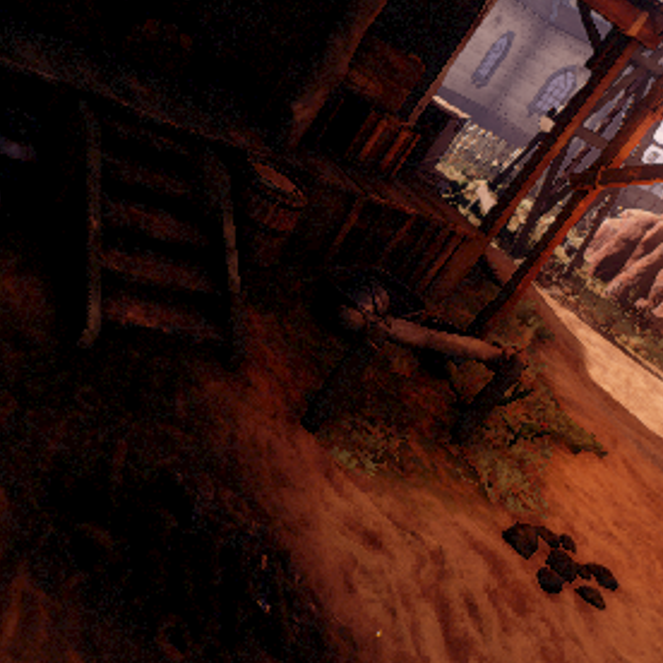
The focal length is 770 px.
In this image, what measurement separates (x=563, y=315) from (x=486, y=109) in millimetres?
22613

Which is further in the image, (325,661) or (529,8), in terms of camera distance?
(529,8)

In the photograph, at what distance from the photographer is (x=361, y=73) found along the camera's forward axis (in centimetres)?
774

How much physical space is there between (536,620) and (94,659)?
3.01 m

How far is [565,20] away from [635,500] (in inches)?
1075

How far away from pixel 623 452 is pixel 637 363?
4192 millimetres

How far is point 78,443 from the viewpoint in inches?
155

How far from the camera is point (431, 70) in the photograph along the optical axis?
938 cm

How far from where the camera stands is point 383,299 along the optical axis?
7.16 m

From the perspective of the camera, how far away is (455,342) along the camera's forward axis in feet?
18.7

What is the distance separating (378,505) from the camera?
204 inches

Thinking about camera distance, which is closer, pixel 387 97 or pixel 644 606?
pixel 644 606

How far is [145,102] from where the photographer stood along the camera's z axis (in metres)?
5.79

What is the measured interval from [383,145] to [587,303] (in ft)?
22.1

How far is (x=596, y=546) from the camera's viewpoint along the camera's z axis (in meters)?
6.62

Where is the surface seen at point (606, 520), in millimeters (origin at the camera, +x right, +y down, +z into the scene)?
(2127, 1432, 7076)

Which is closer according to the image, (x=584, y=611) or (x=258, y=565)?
(x=258, y=565)

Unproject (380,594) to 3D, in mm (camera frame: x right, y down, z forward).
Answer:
(210, 1348, 4486)

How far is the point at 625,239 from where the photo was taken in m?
16.1

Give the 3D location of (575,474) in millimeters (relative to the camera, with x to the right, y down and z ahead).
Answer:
(2035, 1157, 7528)

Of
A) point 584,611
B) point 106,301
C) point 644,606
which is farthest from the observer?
point 644,606

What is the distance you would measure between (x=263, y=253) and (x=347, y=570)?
2581mm

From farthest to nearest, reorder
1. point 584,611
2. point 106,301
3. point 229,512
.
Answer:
point 584,611, point 106,301, point 229,512
